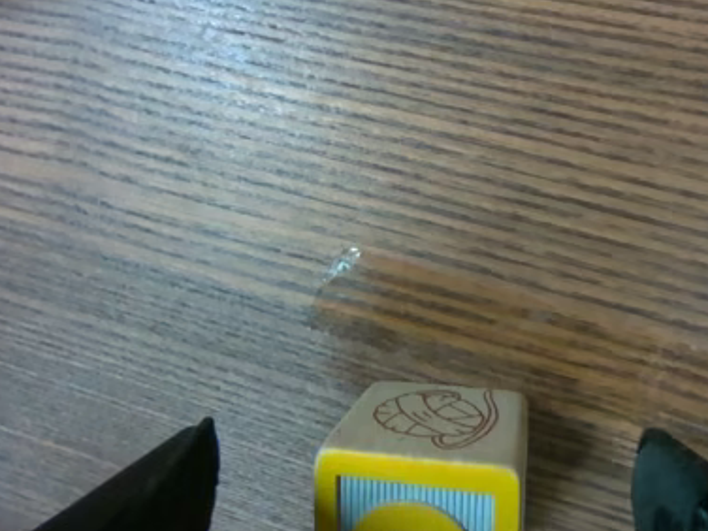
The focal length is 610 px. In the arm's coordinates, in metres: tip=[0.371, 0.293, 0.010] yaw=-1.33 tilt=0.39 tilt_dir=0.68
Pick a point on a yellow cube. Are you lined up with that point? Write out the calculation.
Yellow cube: pixel (420, 467)
Spot straight below the gripper: (424, 457)
Gap right in the image ≈ 0.001 m
Gap up in the image ≈ 0.004 m
Image right, in the arm's axes = (cos(yaw), sin(yaw)) = (cos(-1.33), sin(-1.33)) = (0.238, -0.971)
Image up, in the arm's axes = (-sin(yaw), cos(yaw)) = (0.971, 0.238)
Move = gap right * image right + gap up * image up = 0.001 * (0.238, -0.971) + 0.004 * (0.971, 0.238) = (0.004, 0.000) m
New position = tip + move = (0.371, 0.293) + (0.004, 0.000) = (0.375, 0.293) m
Length of the move = sqrt(0.004^2 + 0.000^2) = 0.004 m
Lined up (within 0.02 m)? 0.004 < 0.02, so yes
